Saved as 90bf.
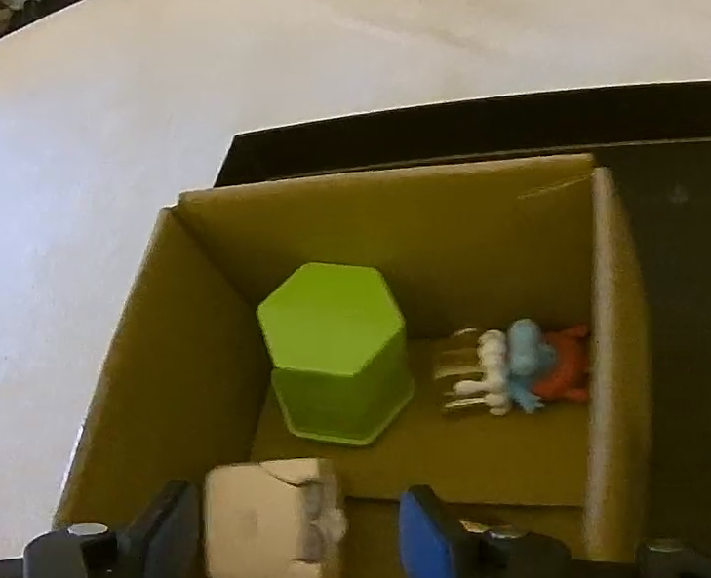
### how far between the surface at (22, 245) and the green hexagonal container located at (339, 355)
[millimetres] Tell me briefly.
It's about 312 mm.

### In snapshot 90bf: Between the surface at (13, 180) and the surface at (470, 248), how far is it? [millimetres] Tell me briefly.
Around 403 mm, point to point.

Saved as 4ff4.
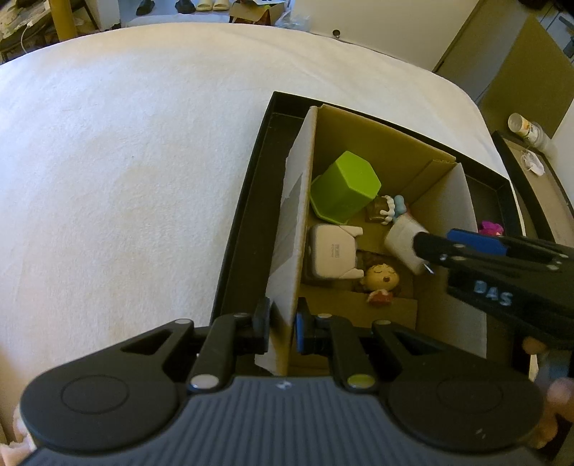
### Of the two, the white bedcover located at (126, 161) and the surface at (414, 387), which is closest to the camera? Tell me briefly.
Pretty sure it's the surface at (414, 387).

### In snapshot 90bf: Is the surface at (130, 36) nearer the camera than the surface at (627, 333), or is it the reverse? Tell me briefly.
It's the surface at (627, 333).

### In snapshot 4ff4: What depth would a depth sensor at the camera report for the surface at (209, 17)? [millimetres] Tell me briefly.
Maybe 1160 mm.

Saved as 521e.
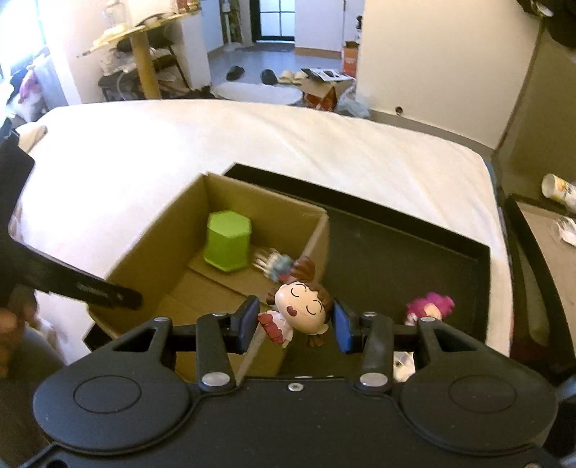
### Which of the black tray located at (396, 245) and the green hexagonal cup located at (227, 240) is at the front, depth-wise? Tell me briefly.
The green hexagonal cup is in front.

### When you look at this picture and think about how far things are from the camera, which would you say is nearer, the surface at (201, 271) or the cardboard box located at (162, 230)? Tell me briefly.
It looks like the cardboard box located at (162, 230) is nearer.

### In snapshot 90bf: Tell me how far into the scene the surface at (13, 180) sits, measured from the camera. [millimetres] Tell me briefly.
Close to 509 mm.

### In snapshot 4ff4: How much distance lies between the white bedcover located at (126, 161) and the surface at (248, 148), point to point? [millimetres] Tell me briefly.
Straight line: 147 mm.

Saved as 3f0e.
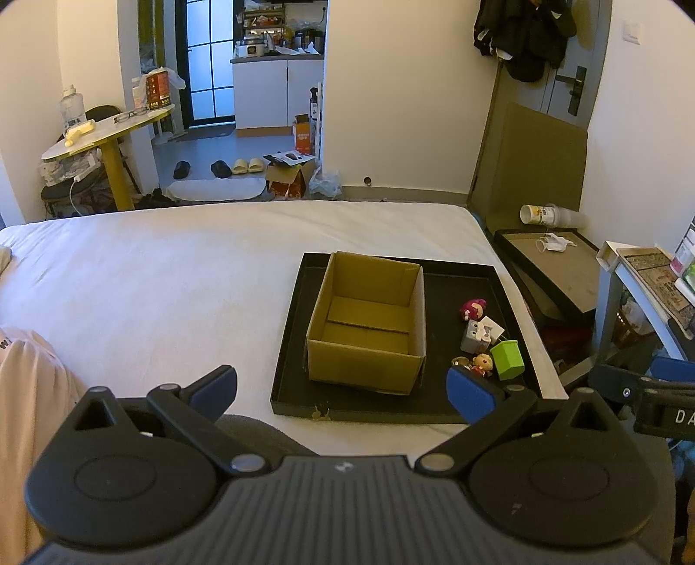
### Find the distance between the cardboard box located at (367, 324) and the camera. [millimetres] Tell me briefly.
563 mm.

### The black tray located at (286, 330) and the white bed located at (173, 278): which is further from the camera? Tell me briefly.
The white bed.

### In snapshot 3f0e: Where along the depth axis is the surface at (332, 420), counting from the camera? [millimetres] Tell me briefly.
It's 443 mm away.

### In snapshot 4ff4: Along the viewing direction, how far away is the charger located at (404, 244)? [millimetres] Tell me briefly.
Around 217 mm.

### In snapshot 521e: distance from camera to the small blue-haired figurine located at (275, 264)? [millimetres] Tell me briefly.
310 mm from the camera.

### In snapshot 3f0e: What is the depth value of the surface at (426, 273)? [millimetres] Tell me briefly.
Estimated at 690 mm.

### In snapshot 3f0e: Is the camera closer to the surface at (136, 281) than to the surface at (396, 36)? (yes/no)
yes

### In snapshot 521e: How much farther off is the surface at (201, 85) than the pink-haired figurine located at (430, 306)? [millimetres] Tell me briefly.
1441 mm, approximately.

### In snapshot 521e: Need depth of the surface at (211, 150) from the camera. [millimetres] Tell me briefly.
It's about 503 mm away.

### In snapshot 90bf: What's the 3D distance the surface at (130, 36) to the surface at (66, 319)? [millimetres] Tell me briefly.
They're about 273 mm apart.

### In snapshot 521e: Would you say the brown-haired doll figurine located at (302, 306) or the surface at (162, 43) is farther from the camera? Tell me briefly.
The surface at (162, 43) sits farther back.

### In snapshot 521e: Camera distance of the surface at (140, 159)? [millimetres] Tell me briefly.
Roughly 503 mm from the viewpoint.

